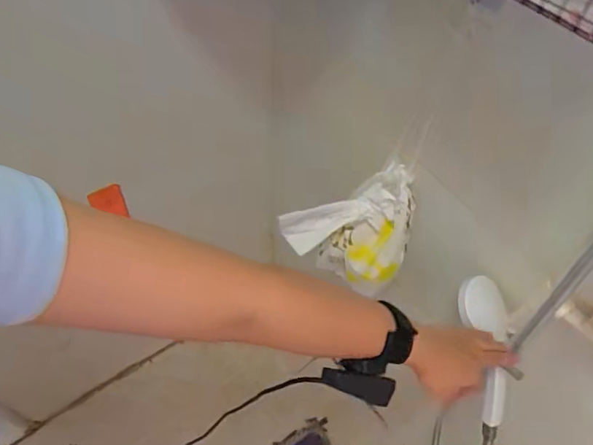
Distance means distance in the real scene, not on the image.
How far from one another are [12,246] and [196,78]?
35.76 inches

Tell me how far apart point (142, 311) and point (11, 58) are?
4.023 feet

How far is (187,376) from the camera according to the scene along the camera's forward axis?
1381mm

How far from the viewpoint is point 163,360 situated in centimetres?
139.3

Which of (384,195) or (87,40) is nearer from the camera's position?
(384,195)

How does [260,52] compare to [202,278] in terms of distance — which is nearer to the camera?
[202,278]

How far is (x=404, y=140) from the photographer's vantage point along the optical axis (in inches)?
40.25

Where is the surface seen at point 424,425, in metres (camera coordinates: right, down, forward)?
(0.337, 0.535, 1.264)

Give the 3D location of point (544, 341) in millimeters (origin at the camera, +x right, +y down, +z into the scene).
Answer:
(318, 153, 616)

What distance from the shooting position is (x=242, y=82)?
1026mm

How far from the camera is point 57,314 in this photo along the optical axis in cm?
29.6

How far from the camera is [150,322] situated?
0.331 m

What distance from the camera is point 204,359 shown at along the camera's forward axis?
1.405 meters

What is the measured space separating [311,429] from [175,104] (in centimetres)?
93.8

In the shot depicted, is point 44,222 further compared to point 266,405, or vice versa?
point 266,405

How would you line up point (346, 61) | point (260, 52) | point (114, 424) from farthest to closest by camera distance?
point (114, 424), point (260, 52), point (346, 61)

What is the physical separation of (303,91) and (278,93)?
0.220 feet

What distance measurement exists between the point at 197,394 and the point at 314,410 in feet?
1.098

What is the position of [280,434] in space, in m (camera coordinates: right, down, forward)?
(-0.044, 0.585, 1.324)

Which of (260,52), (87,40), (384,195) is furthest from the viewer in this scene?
(87,40)

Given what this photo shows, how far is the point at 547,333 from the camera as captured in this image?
1.968 ft

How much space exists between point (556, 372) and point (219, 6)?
0.776 m

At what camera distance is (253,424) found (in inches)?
52.36
